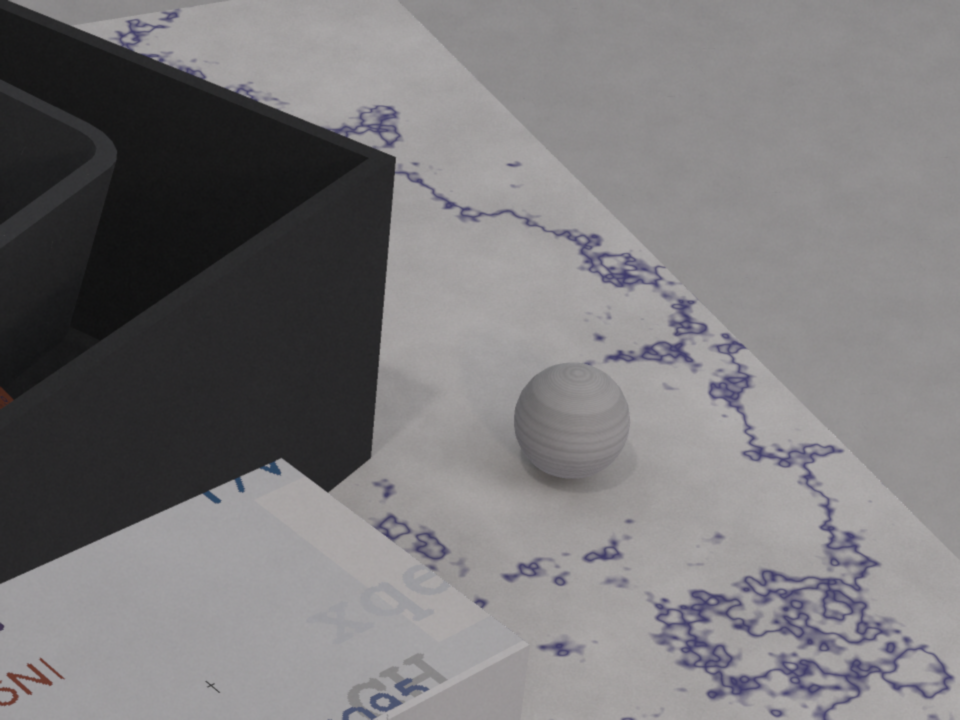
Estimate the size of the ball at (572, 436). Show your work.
Actual size ≈ 3.9 cm
Endpoints: (572, 362), (572, 478)
Size in pixels = 478 − 362 = 116 px
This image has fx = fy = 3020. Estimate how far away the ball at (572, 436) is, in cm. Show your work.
Depth = focal length × actual size ÷ size in pixels = 3020 × 3.9 ÷ 116 = 101.5 cm
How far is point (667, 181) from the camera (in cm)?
279.5
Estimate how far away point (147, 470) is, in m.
0.91
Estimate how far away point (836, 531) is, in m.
1.03
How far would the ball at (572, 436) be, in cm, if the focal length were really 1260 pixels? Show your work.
Depth = focal length × actual size ÷ size in pixels = 1260 × 3.9 ÷ 116 = 42.4 cm
